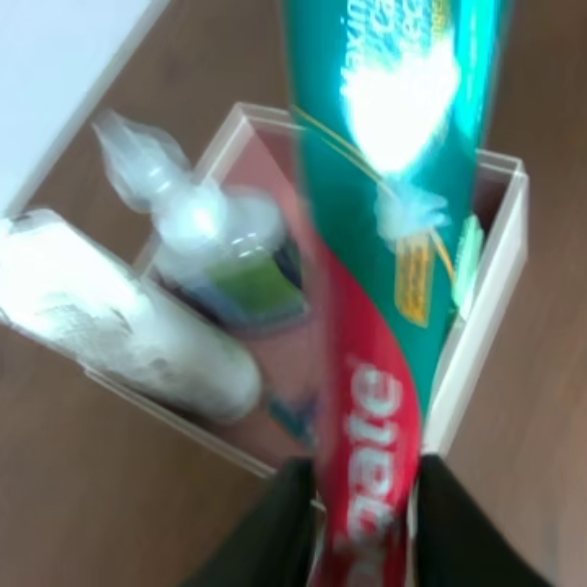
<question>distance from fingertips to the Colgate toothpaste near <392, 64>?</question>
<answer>Around 2.7 in.</answer>
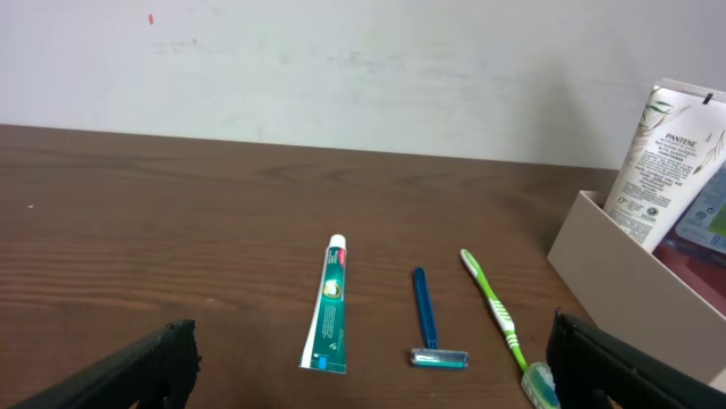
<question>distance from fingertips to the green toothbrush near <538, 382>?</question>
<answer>Around 9.1 in.</answer>
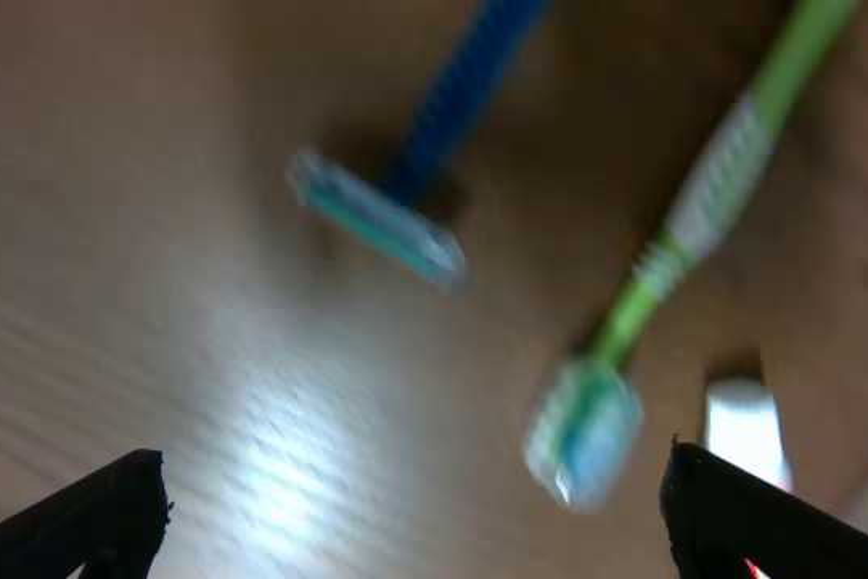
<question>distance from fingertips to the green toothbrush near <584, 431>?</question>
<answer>Around 2.6 in.</answer>
